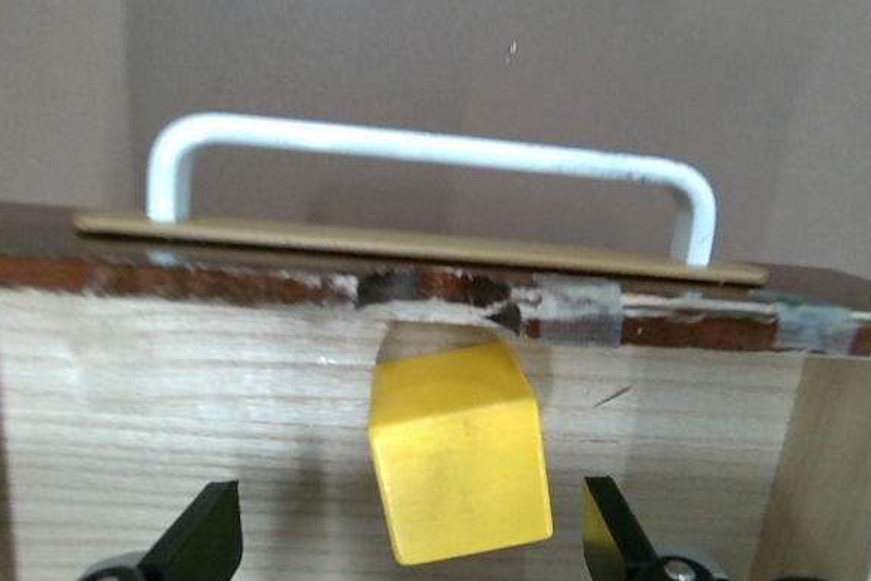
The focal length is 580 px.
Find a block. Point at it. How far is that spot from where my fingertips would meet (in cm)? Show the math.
Where the fingertips would meet: at (412, 488), depth ~ 16.4 cm
Block: at (461, 451), depth ~ 16.5 cm
Ahead = object depth - fingertip depth = 16.5 - 16.4 = 0.1 cm
Right of the fingertips ~ 1.4 cm
Down from the fingertips ~ -1.0 cm
Distance = sqrt(ahead**2 + right**2 + down**2) = sqrt(0.1**2 + 1.4**2 + (-1.0)**2) = 1.7 cm
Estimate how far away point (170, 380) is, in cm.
20.6
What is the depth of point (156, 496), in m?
0.217
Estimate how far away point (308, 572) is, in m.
0.231
